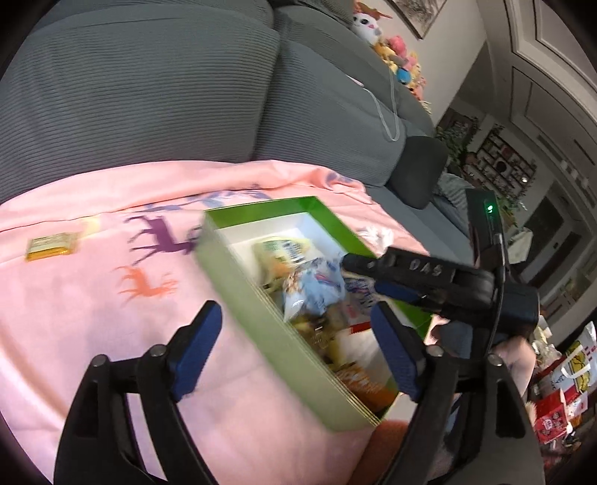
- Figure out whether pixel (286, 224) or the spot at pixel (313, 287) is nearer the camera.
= spot at pixel (313, 287)
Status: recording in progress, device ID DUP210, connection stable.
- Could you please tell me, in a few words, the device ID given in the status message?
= DUP210
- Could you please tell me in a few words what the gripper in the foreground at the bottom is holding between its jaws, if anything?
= Nothing, its jaws are open
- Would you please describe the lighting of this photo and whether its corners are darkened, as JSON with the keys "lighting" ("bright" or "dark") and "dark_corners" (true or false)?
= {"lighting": "bright", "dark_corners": true}
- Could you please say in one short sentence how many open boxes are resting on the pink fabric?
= There is one open box on the pink fabric.
